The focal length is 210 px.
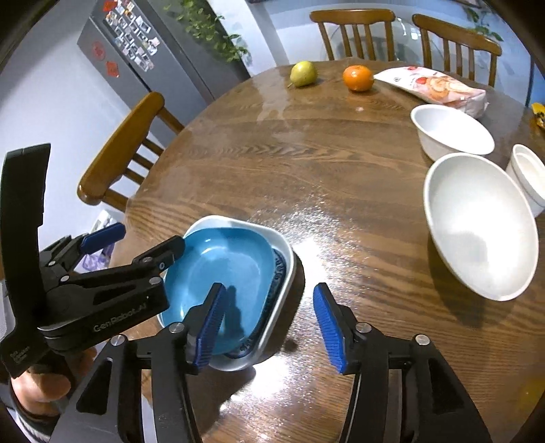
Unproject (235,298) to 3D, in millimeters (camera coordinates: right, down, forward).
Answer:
(-34, 63, 195)

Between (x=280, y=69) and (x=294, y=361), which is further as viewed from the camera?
(x=280, y=69)

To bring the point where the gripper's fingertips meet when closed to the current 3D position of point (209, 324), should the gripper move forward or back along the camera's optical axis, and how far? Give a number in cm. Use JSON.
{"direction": "back", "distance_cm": 4.3}

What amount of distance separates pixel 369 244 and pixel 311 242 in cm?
6.0

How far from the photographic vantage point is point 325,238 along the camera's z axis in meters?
0.209

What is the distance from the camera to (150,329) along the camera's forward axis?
0.235 metres

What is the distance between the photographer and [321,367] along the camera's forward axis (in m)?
0.153

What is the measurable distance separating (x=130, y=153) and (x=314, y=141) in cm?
50.6

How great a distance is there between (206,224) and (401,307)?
22.2cm

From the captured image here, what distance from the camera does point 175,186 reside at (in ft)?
1.173

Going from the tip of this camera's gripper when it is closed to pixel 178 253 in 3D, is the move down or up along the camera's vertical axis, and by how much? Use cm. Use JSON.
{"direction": "up", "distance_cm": 2.0}

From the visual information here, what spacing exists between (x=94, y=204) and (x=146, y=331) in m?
0.331

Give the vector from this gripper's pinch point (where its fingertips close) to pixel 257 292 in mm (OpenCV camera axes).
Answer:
(-13, 18, 60)

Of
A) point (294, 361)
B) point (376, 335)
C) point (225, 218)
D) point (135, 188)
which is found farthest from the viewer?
point (135, 188)

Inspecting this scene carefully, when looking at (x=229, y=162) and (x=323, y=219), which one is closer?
(x=323, y=219)

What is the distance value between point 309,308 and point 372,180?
0.158 meters

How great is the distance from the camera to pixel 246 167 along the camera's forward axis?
304mm

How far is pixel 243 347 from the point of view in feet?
0.523

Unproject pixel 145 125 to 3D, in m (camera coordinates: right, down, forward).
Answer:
(-0.385, -0.330, 0.498)

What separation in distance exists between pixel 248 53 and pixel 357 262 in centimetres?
145.4

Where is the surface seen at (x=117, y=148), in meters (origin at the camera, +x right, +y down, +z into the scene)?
(-0.419, -0.233, 0.426)

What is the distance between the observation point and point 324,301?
10.3 centimetres

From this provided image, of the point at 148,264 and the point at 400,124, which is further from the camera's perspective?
the point at 400,124

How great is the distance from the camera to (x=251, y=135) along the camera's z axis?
1.128 ft

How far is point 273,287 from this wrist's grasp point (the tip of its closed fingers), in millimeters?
46

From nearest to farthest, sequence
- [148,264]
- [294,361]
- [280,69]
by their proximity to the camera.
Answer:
[148,264] < [294,361] < [280,69]

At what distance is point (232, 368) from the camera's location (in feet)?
0.504
